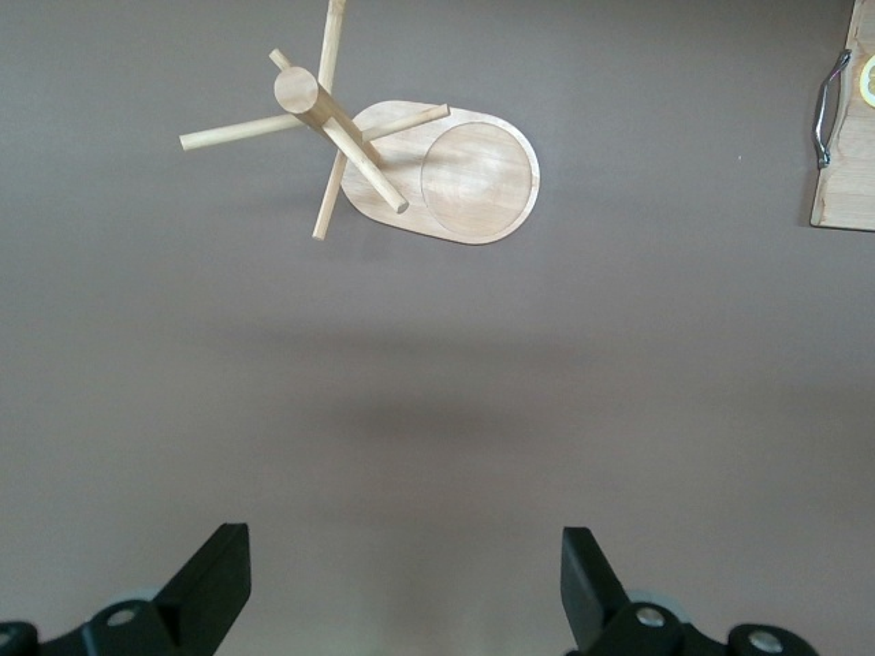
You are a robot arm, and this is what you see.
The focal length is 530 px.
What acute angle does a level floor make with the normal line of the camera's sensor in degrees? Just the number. 79
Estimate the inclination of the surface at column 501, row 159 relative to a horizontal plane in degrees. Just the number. 3
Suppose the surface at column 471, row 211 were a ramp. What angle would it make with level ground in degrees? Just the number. 2
